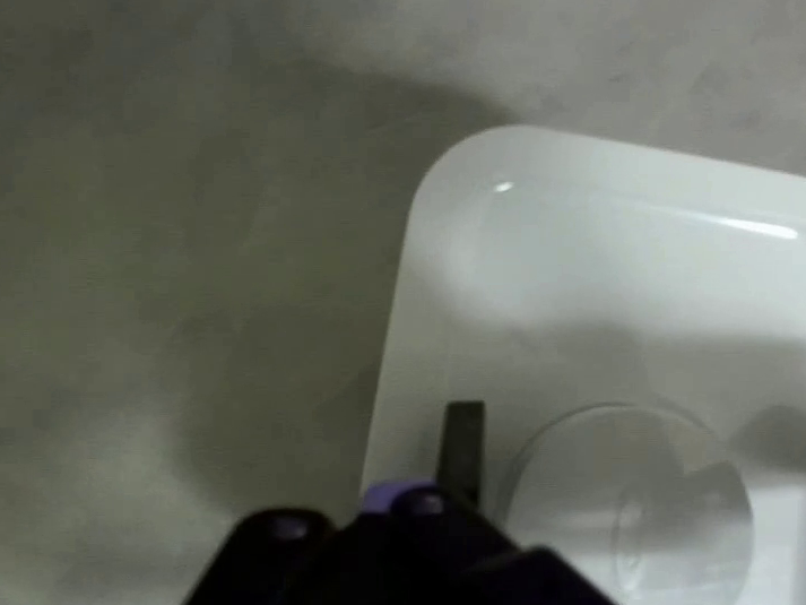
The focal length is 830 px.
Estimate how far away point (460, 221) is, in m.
0.17
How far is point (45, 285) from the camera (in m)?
0.31
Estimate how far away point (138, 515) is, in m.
0.32
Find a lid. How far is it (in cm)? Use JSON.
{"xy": [634, 256], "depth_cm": 17.3}
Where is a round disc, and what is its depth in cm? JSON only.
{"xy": [634, 503], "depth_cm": 17.0}
